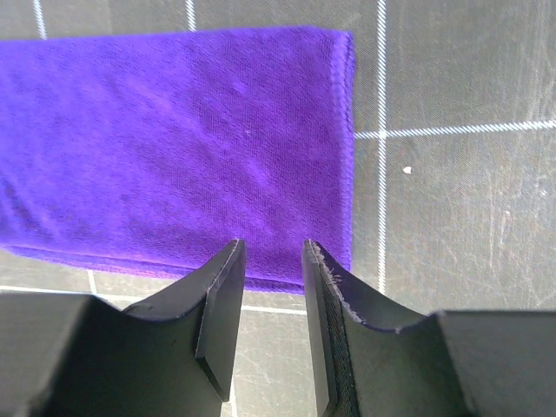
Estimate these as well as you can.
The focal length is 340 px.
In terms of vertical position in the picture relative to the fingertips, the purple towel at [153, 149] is further up.
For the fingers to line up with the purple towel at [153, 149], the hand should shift 7.7 cm left.
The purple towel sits 21.5 cm from the camera.
